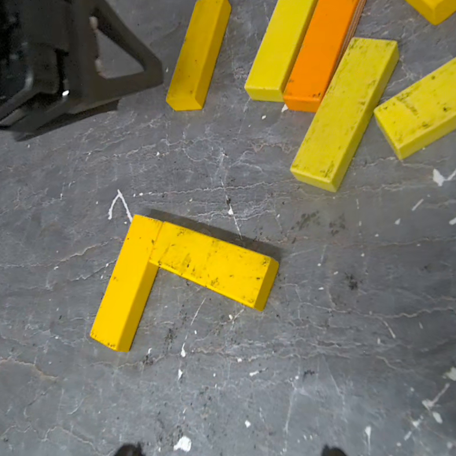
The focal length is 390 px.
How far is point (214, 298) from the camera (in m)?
0.257
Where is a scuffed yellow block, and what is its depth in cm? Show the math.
Position in the image: (365, 69)
Edges: (311, 184), (378, 40)
Apparent size = sqrt((378 - 311)^2 + (184 - 40)^2) = 159 px
Physical size ≈ 9.5 cm
Distance = focal length * physical size / apparent size = 390 * 9.5 / 159 = 23.3 cm
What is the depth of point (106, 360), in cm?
28.8
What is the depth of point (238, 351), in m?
0.239
